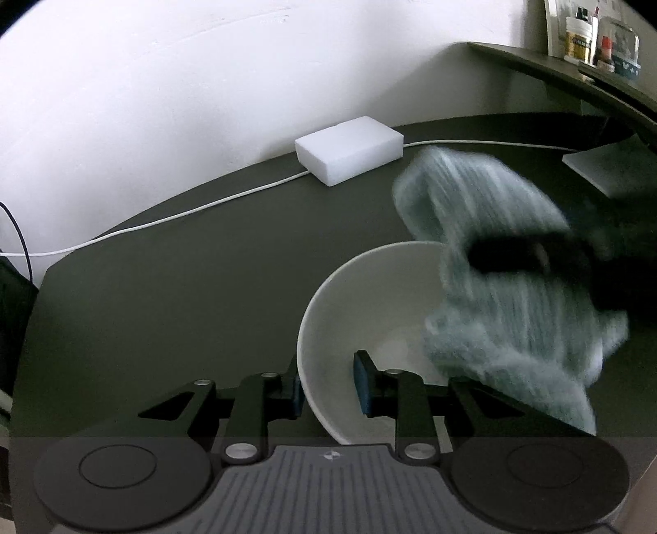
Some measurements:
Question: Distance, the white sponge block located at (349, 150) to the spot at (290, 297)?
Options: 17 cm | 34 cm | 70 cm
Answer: 17 cm

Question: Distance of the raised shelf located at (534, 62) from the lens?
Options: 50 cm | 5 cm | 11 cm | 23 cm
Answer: 23 cm

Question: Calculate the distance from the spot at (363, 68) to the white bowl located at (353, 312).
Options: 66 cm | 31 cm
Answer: 31 cm

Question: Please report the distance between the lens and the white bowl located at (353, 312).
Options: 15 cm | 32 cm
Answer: 15 cm

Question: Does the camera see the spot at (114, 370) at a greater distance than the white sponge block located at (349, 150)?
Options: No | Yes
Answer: No

